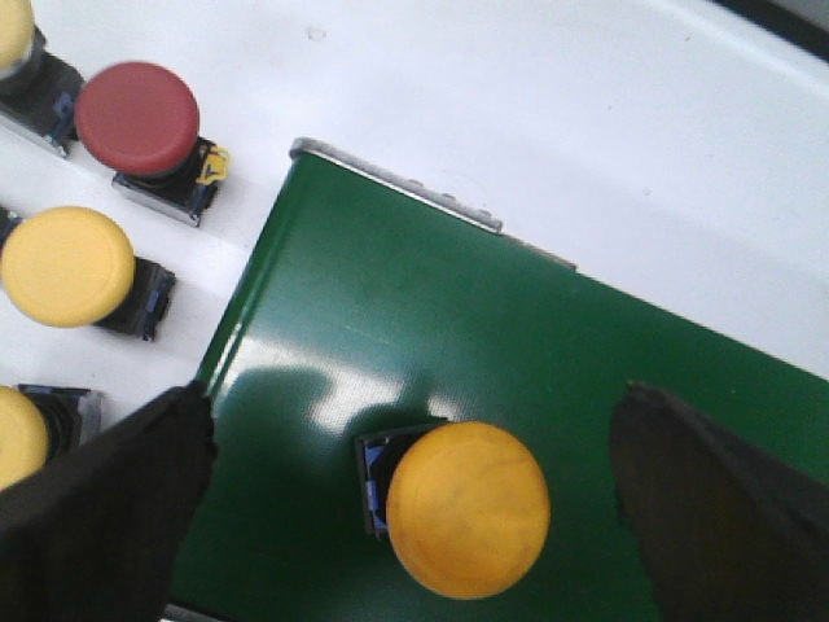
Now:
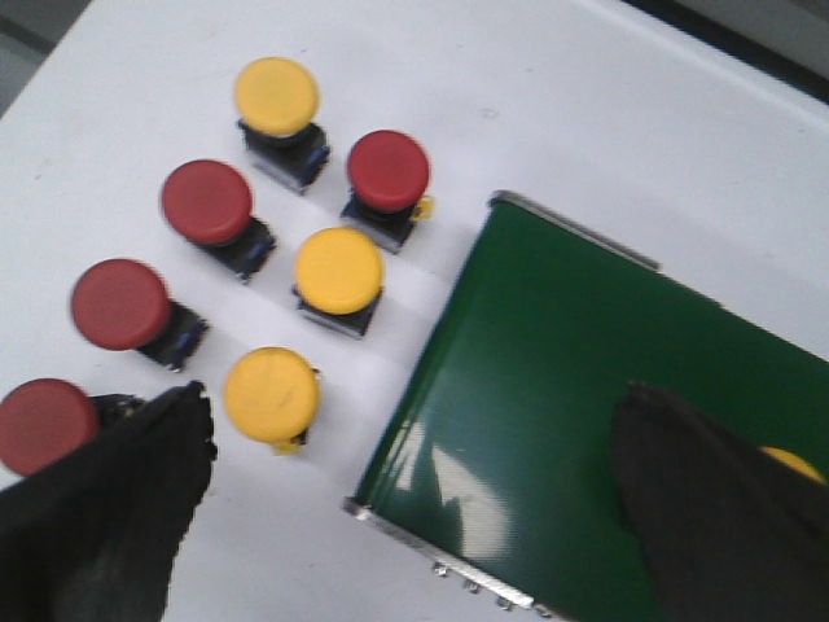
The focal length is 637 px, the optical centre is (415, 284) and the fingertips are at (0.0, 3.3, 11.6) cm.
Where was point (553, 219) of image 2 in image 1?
[366, 173]
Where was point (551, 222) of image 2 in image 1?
[364, 176]
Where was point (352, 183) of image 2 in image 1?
[83, 141]
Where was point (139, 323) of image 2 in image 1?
out of view
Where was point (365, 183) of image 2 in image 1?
[105, 139]
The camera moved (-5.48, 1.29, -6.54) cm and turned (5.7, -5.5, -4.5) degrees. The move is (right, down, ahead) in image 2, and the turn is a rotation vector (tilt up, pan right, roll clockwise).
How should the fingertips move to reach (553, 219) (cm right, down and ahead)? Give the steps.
Match in image 1: (366, 173)
Lens distortion: small
Corrected for the turn = (366, 173) rotated by (-5.7, 5.5, 4.5) degrees = (434, 236)
Disparity in x = 434 − 553 = -119 px
Pixels from centre = 434 − 415 = 19 px
Depth = (focal length × move right − pixels from centre × move ahead) / disparity = (637 × (-5.48) − 19 × (-6.54)) / (-119) = (-3490.76 − (-124.26)) / (-119) = -3366.5 / (-119) = 28.3 cm
Right of the camera = (x − centre x) × depth / focal length = (553 − 415) × 28.3 / 637 = 6.1 cm
Down from the camera = (y − centre y) × depth / focal length = (219 − 284) × 28.3 / 637 = -2.9 cm
From the fingertips = (right, down, depth) − fingertips = (6.1, -2.9, 28.3) − (0.0, 3.3, 11.6) = (6.1, -6.2, 16.7) cm
Between the fingers? no
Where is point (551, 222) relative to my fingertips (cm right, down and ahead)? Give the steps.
Match in image 1: (364, 176)
Lens distortion: small
Corrected for the turn = (364, 176) rotated by (-5.7, 5.5, 4.5) degrees = (432, 239)
Disparity in x = 432 − 551 = -119 px
Pixels from centre = 432 − 415 = 17 px
Depth = (focal length × move right − pixels from centre × move ahead) / disparity = (637 × (-5.48) − 17 × (-6.54)) / (-119) = (-3490.76 − (-111.18)) / (-119) = -3379.58 / (-119) = 28.4 cm
Right of the camera = (x − centre x) × depth / focal length = (551 − 415) × 28.4 / 637 = 6.1 cm
Down from the camera = (y − centre y) × depth / focal length = (222 − 284) × 28.4 / 637 = -2.8 cm
From the fingertips = (right, down, depth) − fingertips = (6.1, -2.8, 28.4) − (0.0, 3.3, 11.6) = (6.1, -6.1, 16.8) cm
Between the fingers? no
